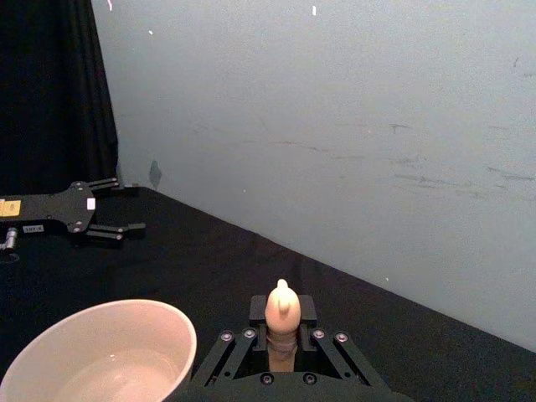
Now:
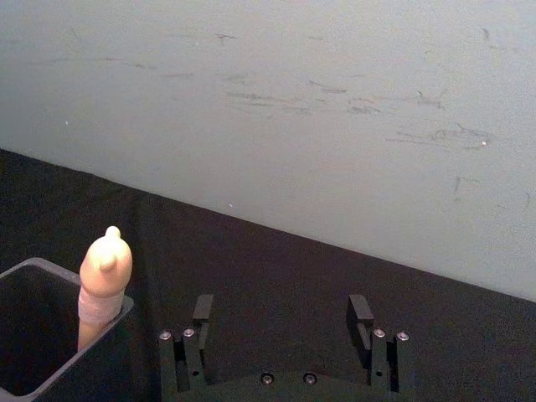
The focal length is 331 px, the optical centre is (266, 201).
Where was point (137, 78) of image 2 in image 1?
[311, 158]
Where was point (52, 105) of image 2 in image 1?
[236, 175]
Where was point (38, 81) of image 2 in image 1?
[229, 157]
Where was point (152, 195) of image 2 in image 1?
[312, 259]
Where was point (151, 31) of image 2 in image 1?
[328, 121]
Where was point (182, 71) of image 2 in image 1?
[352, 154]
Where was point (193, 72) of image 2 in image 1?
[363, 155]
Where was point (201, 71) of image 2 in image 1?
[371, 155]
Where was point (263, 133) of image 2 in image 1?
[431, 214]
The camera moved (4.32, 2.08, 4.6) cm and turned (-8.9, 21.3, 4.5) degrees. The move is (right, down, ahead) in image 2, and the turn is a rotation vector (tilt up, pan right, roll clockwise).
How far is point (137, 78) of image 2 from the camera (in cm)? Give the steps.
In image 1: (311, 158)
Lens distortion: small
With the camera's turn undone = (311, 158) rotated by (8.9, -21.3, -4.5) degrees = (180, 104)
Parallax in x = 180 - 137 = 43 px
Pixels from centre = 180 - 266 = -86 px
Depth = (focal length * move right - pixels from centre * move ahead) / parallax = (331 * 4.32 - (-86) * 4.6) / 43 = (1429.92 - (-395.6)) / 43 = 1825.52 / 43 = 42.5 cm
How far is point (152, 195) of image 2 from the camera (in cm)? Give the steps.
In image 1: (312, 259)
Lens distortion: small
With the camera's turn undone = (312, 259) rotated by (8.9, -21.3, -4.5) degrees = (190, 208)
Parallax in x = 190 - 152 = 38 px
Pixels from centre = 190 - 266 = -76 px
Depth = (focal length * move right - pixels from centre * move ahead) / parallax = (331 * 4.32 - (-76) * 4.6) / 38 = (1429.92 - (-349.6)) / 38 = 1779.52 / 38 = 46.8 cm
